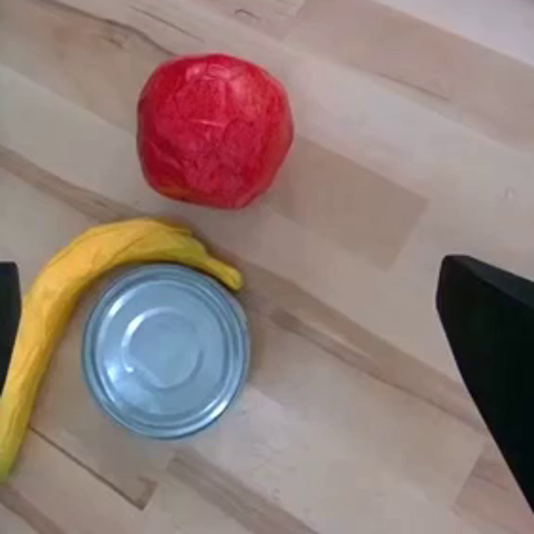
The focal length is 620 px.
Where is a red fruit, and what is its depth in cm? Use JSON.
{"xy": [216, 125], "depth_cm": 27.6}
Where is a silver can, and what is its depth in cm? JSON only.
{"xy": [165, 332], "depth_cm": 31.3}
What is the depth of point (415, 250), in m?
0.32
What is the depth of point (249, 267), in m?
0.34
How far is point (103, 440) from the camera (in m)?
0.34
